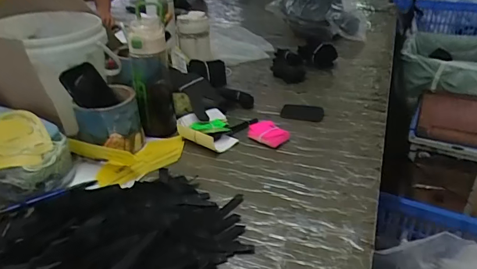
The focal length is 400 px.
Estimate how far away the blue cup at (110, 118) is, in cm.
71.0
